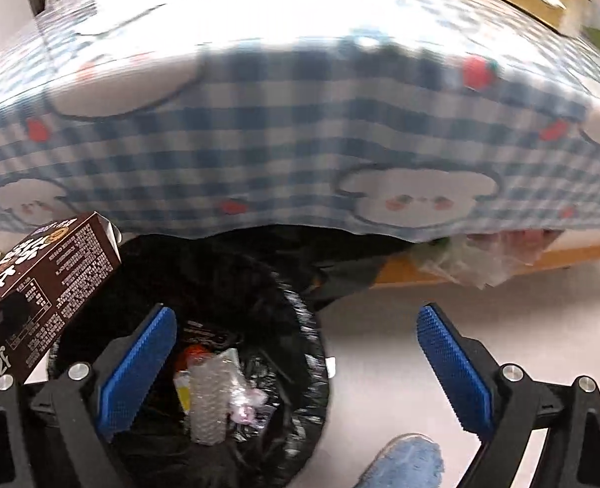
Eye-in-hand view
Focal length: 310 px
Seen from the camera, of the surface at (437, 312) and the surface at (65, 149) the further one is the surface at (65, 149).
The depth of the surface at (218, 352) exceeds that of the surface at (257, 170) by 268mm.
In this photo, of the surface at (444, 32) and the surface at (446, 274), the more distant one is the surface at (446, 274).
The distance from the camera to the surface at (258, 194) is 211mm.
